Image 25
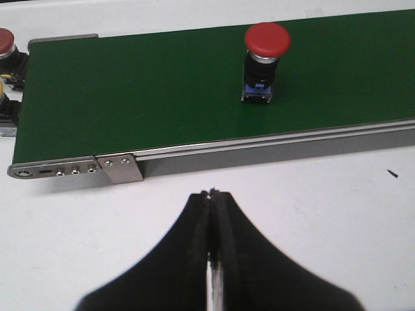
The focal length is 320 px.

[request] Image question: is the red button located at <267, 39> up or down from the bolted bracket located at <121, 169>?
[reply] up
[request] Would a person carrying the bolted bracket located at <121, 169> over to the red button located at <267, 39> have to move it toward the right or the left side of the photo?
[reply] right
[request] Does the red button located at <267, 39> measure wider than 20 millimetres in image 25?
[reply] Yep.
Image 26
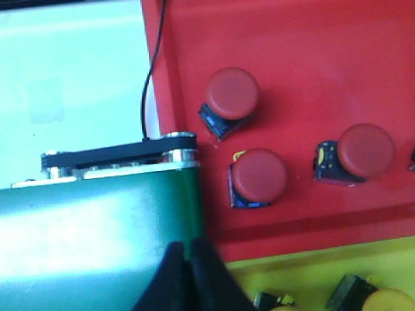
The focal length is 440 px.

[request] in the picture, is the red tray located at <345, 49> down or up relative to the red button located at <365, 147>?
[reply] up
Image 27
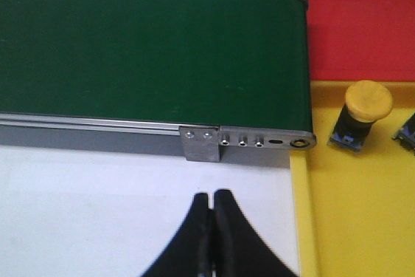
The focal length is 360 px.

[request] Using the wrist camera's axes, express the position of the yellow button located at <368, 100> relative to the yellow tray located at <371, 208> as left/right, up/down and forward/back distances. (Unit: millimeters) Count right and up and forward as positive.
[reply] [-16, +96, -32]
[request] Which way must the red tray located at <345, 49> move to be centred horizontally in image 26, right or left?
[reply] left
